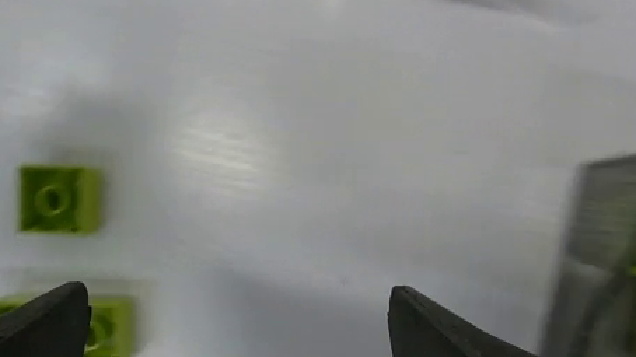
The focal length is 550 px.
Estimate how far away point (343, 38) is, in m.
0.250
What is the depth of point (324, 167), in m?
0.255
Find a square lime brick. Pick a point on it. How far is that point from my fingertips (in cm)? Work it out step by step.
Where the fingertips would meet: at (235, 297), depth ~ 14.9 cm
Square lime brick: at (59, 196), depth ~ 24.9 cm
Ahead = object depth - fingertip depth = 24.9 - 14.9 = 10.0 cm
Right of the fingertips ~ -8.4 cm
Down from the fingertips ~ -3.3 cm
Distance = sqrt(ahead**2 + right**2 + down**2) = sqrt(10.0**2 + (-8.4)**2 + (-3.3)**2) = 13.5 cm
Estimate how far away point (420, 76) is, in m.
0.248
